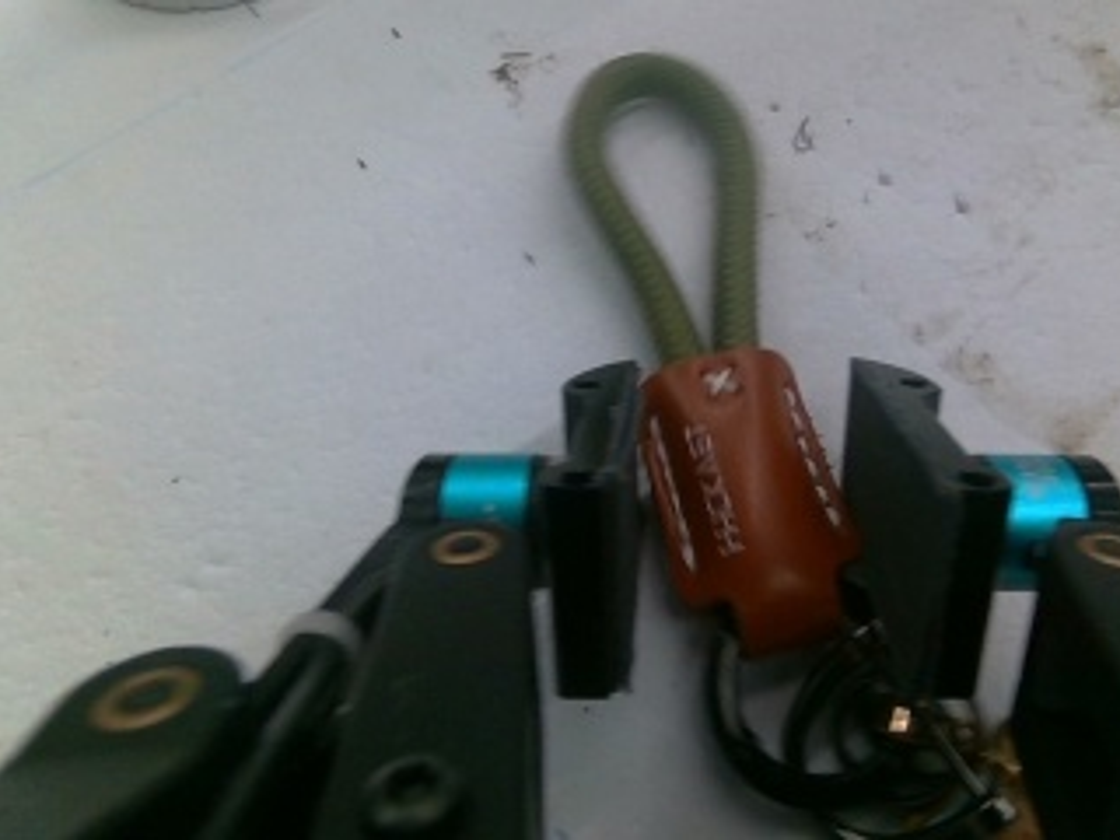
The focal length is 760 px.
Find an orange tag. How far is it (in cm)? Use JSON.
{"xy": [761, 533], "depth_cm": 8.6}
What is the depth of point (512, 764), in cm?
4.7
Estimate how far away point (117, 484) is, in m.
0.111
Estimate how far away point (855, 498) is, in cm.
9.1
